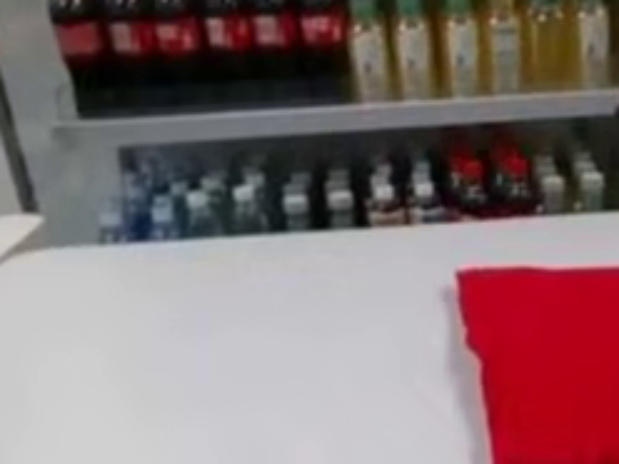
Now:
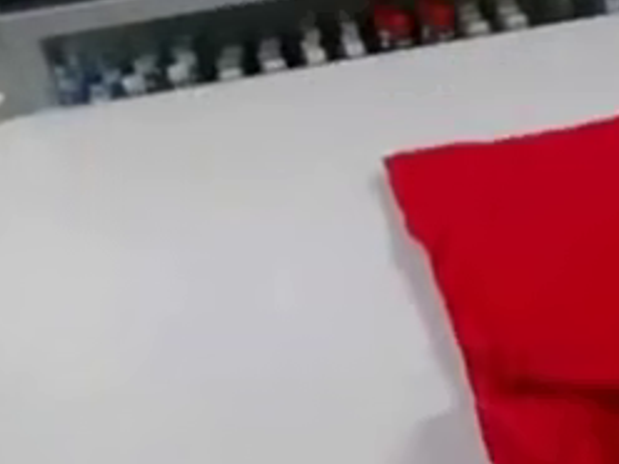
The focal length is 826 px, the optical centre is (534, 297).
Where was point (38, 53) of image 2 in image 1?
[111, 159]
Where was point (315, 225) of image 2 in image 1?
[352, 449]
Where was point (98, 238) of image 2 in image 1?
[89, 426]
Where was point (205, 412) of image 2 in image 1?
out of view
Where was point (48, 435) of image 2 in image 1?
out of view
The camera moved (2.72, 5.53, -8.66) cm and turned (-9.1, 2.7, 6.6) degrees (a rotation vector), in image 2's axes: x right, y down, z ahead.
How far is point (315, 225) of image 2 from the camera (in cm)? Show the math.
In image 1: (352, 449)
Lens distortion: small
With the camera's turn undone = (352, 449) rotated by (9.1, -2.7, -6.6) degrees = (326, 339)
Disparity in y = 339 − 225 = 114 px
Pixels from centre = 339 − 297 = 42 px
Depth = (focal length × move down − pixels from centre × move ahead) / disparity = (826 × 5.53 − 42 × (-8.66)) / 114 = (4567.78 − (-363.72)) / 114 = 4931.5 / 114 = 43.3 cm
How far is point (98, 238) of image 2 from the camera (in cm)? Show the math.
In image 1: (89, 426)
Lens distortion: small
With the camera's turn undone = (89, 426) rotated by (9.1, -2.7, -6.6) degrees = (56, 348)
Disparity in y = 348 − 238 = 110 px
Pixels from centre = 348 − 297 = 51 px
Depth = (focal length × move down − pixels from centre × move ahead) / disparity = (826 × 5.53 − 51 × (-8.66)) / 110 = (4567.78 − (-441.66)) / 110 = 5009.44 / 110 = 45.5 cm
